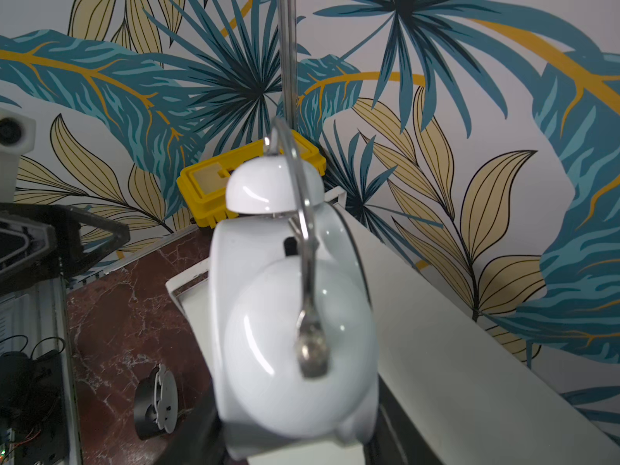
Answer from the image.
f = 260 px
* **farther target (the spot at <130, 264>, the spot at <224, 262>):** spot at <130, 264>
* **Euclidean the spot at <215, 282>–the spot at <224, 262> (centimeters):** 0.6
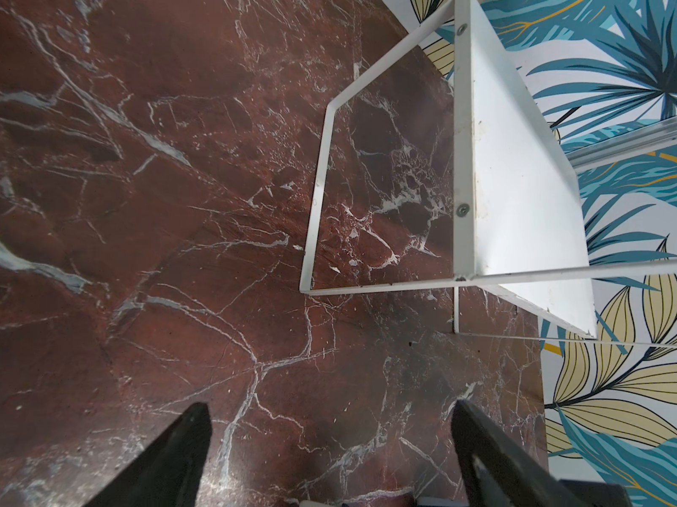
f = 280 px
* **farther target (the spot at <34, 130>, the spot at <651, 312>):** spot at <651, 312>
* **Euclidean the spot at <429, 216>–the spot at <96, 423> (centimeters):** 42.0
